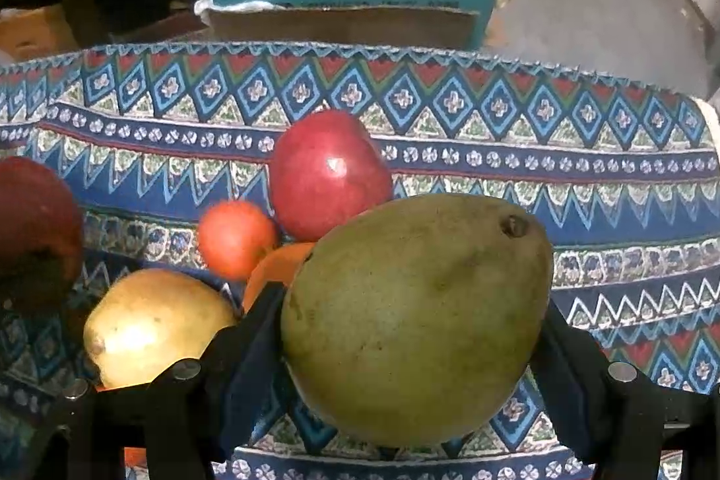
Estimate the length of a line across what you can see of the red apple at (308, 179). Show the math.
Actual span ≈ 6.1 cm
Edge pixels: (270, 201), (373, 144)
Span in the image = sqrt((373 - 270)^2 + (201 - 144)^2) = 118 px
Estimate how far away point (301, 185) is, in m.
0.193
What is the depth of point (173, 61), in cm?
27.3
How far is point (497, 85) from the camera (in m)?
0.290
